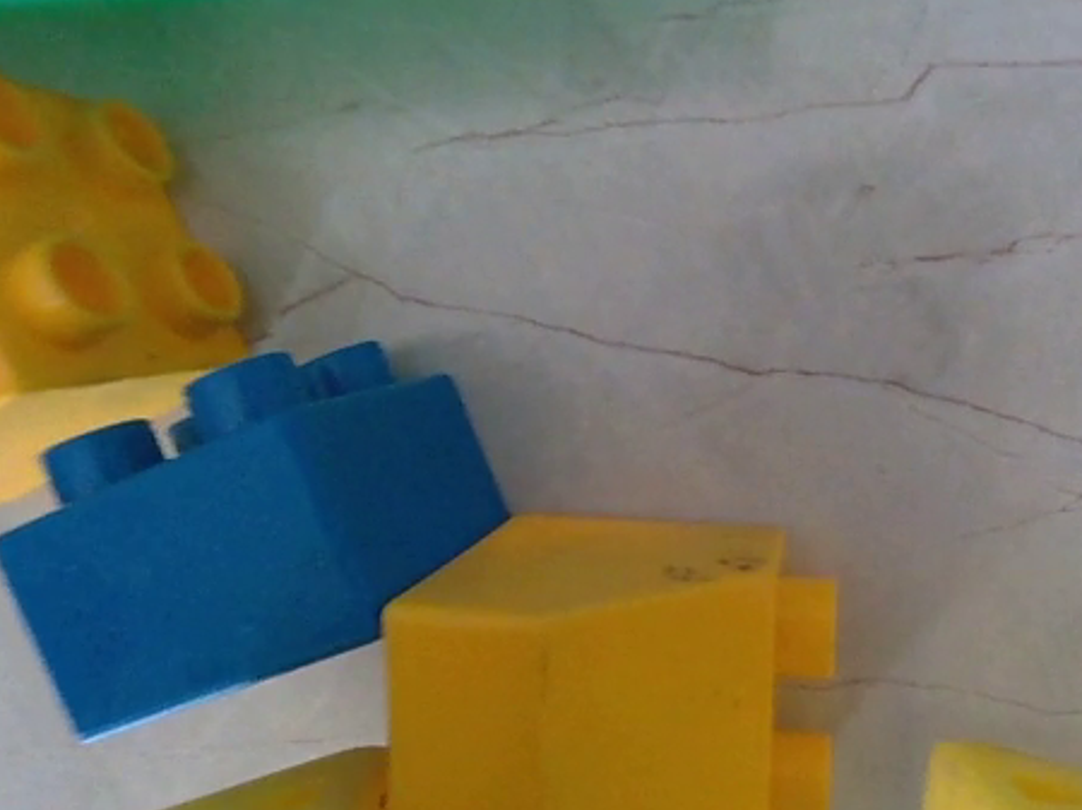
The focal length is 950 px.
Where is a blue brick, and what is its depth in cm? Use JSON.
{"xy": [253, 546], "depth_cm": 7.7}
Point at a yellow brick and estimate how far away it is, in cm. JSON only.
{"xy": [578, 748], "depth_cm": 7.1}
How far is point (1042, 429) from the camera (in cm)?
9.0
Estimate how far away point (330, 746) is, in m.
0.112
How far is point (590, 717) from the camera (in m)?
0.071
